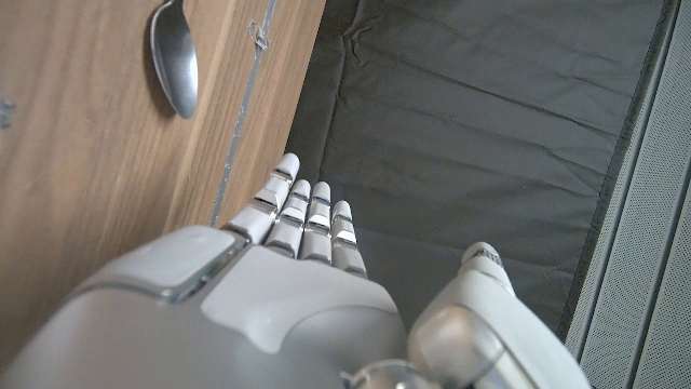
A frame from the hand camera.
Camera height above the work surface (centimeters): 12.9
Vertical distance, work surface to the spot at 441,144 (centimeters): 35.0
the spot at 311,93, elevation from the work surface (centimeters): 2.0
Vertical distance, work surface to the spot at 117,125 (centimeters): 0.0
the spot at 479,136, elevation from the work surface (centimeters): 43.8
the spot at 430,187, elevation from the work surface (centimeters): 35.5
